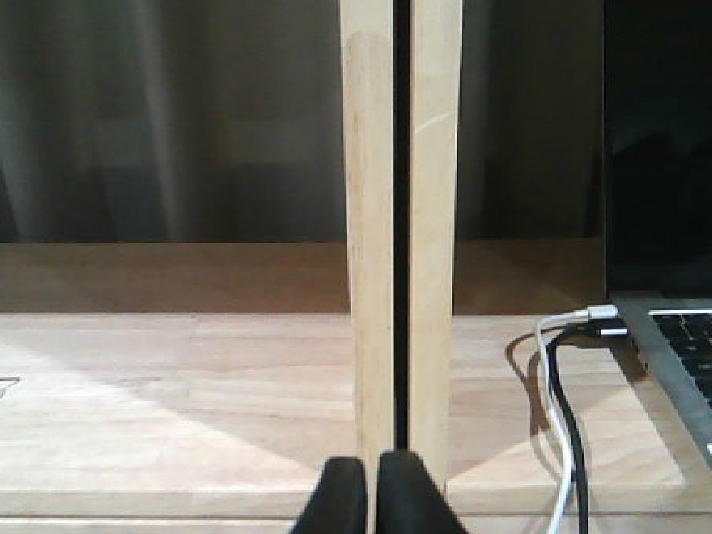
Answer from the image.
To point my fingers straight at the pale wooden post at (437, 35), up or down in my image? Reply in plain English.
Shift up, then it points at the pale wooden post at (437, 35).
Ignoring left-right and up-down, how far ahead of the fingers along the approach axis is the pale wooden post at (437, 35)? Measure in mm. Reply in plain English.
Still 187 mm.
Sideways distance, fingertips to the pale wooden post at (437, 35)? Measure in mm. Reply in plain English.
It comes to 25 mm right.
